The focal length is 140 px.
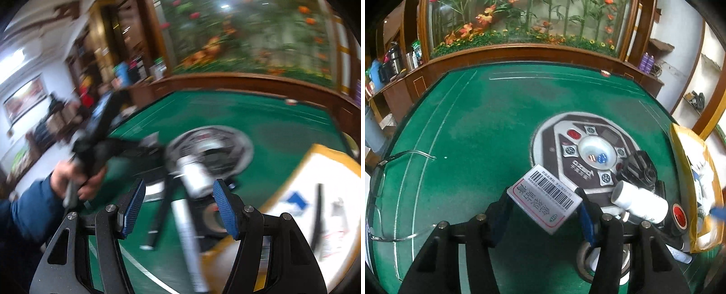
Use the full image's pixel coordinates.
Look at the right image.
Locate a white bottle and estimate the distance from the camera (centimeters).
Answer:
(639, 202), 12.3 centimeters

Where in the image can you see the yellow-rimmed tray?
[680,144]

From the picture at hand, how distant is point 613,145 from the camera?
0.213 m

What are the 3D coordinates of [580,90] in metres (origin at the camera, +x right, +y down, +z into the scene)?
(0.096, -0.164, 0.328)

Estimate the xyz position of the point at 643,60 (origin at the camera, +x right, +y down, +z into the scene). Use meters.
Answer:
(1.001, -0.935, 0.896)

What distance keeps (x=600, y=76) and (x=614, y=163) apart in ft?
1.302

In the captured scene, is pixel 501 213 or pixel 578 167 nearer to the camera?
pixel 501 213

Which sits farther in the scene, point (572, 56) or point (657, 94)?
point (657, 94)

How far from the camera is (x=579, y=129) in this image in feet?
0.746

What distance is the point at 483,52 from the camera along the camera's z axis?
80.7 cm

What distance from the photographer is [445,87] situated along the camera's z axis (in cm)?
29.6

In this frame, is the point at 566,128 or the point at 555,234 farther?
the point at 566,128

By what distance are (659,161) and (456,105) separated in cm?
43.5

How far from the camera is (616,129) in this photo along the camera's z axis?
242 mm

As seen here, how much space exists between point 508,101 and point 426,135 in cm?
17.7

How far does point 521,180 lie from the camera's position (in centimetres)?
10.1

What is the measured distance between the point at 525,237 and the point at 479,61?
1.222m

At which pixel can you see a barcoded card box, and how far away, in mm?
(546, 199), 93 mm

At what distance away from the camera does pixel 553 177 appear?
0.101 meters

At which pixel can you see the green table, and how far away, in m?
[466, 139], 0.189 m

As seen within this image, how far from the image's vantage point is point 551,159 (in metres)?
0.184
